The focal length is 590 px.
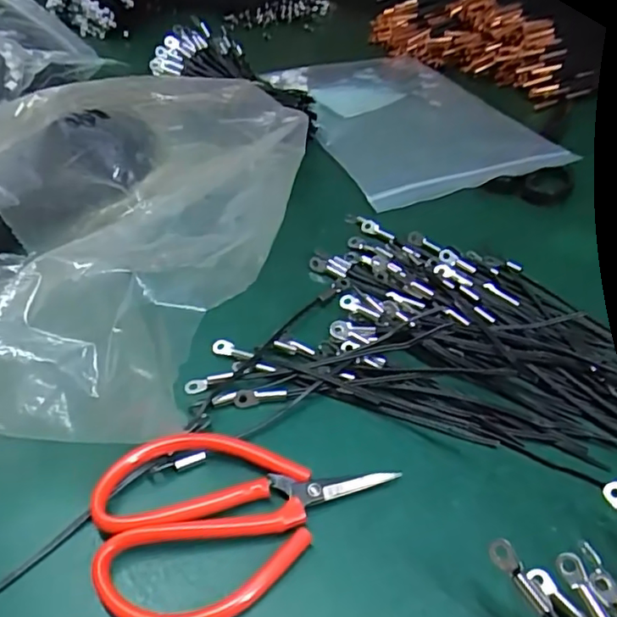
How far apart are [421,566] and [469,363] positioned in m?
0.098

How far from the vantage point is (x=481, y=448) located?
0.253 m

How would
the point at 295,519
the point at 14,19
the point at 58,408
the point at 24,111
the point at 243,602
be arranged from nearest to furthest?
the point at 243,602, the point at 295,519, the point at 58,408, the point at 24,111, the point at 14,19

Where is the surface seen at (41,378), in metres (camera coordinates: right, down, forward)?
(-0.110, 0.029, 0.243)

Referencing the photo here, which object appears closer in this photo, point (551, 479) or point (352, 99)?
point (551, 479)

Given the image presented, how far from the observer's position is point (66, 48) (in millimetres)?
520

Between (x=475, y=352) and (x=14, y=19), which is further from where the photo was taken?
(x=14, y=19)

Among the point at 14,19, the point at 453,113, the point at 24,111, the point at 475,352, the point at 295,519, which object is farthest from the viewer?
the point at 14,19

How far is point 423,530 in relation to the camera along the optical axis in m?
0.227

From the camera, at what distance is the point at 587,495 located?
23.4 centimetres

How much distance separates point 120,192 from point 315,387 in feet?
0.446

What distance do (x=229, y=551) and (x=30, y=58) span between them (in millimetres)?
457

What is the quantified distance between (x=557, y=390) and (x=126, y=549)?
0.647 ft

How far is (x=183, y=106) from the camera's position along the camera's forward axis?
358mm

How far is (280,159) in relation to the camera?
36.2cm

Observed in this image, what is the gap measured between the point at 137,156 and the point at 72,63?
268 mm

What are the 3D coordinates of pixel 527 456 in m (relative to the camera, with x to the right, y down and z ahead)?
(0.092, 0.062, 0.248)

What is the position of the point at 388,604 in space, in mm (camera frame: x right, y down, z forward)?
(28, 104, 207)

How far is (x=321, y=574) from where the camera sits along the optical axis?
215 millimetres

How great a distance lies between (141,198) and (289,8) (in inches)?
18.72

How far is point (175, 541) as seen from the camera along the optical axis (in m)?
0.220

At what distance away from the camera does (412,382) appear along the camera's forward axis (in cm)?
27.1

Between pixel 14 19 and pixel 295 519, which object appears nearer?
pixel 295 519
